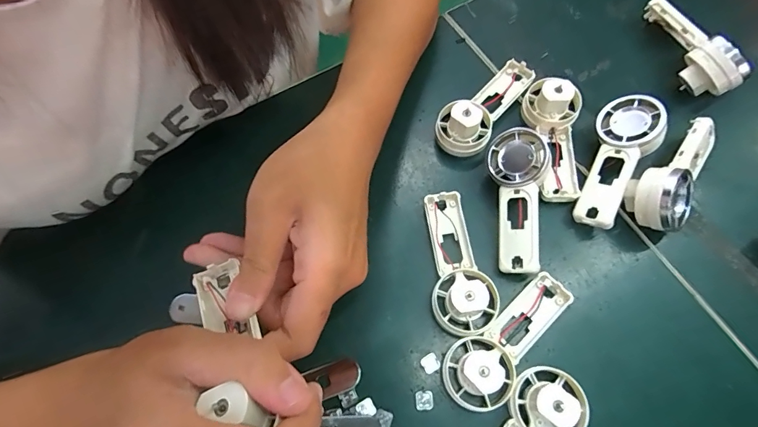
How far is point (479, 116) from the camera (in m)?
0.287
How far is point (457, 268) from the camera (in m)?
0.254
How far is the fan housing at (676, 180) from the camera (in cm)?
26.8
